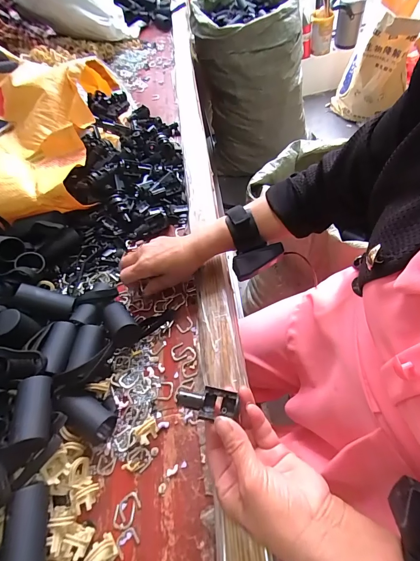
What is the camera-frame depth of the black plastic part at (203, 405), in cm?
27.2
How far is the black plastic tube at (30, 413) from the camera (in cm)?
30.3
